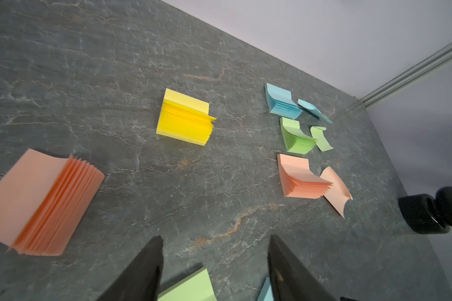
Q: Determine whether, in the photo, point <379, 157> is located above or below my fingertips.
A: Point <379, 157> appears above the fingertips in the photo.
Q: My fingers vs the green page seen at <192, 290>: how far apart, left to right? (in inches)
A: 0.8 in left, roughly.
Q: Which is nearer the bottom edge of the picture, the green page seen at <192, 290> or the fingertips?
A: The green page seen at <192, 290> is closer to the bottom edge than the fingertips.
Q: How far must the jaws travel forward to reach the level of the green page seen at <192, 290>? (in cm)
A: That'd be 3.5 cm.
